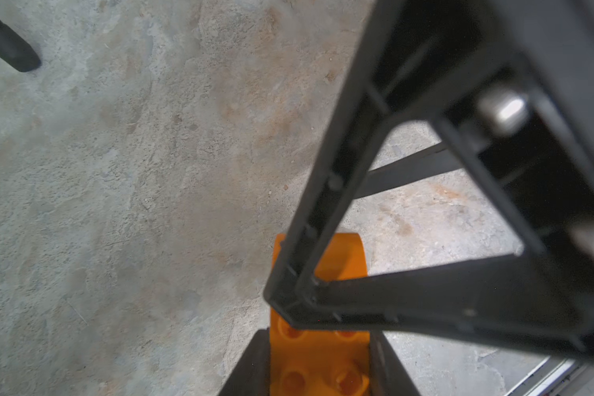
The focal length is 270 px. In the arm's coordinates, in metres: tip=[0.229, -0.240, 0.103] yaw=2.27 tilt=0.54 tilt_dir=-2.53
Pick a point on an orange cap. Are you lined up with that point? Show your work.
Orange cap: pixel (319, 372)
Where the gripper would land: (324, 341)
Offset right in the image: about -0.001 m
Offset up in the image: about 0.000 m
Image right, in the arm's axes = (cos(yaw), sin(yaw)) = (cos(2.27), sin(2.27)) = (-0.644, 0.765)
Image up, in the arm's axes = (-sin(yaw), cos(yaw)) = (-0.765, -0.644)
Move = offset right * image right + offset up * image up = -0.001 * (-0.644, 0.765) + 0.000 * (-0.765, -0.644) = (0.001, -0.001) m
Target = tip + move = (0.229, -0.240) + (0.001, -0.001) = (0.230, -0.241) m
Length of the move = sqrt(0.001^2 + (-0.001)^2) = 0.001 m
Lined up (within 0.02 m)? 0.001 < 0.02, so yes
